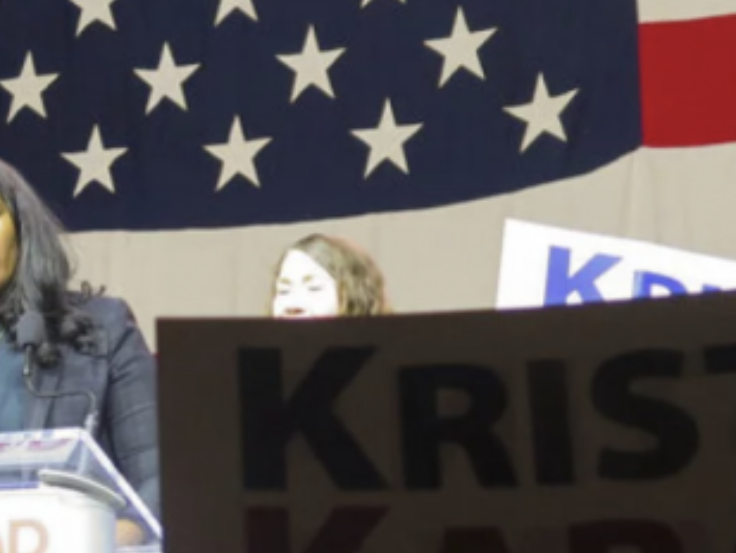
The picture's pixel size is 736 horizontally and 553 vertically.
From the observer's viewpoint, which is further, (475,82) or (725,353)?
(475,82)

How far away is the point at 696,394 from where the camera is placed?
3.38 feet

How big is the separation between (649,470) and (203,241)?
15.8 ft

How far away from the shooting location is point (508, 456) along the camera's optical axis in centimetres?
103

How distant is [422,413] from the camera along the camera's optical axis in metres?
1.03

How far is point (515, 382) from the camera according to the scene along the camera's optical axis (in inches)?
40.7

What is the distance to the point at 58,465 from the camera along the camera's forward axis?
274 cm

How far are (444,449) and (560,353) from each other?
0.07 meters

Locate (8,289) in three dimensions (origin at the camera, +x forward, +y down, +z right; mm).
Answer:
(4096, 22, -637)

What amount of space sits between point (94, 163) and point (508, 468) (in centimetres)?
496

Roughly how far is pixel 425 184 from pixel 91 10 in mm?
1021

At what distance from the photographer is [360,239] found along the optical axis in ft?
18.6

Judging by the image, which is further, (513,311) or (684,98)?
(684,98)

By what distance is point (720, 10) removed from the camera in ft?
18.0

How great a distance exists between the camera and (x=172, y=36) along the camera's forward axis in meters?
5.88

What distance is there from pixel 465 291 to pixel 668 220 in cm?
51

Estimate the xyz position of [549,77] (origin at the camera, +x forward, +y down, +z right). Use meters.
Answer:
(5.55, -0.46, 0.42)

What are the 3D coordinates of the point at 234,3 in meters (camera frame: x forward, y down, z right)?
(5.84, -0.68, -0.33)

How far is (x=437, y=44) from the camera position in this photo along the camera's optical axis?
563 cm

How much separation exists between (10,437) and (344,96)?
302cm

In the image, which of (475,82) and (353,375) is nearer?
(353,375)
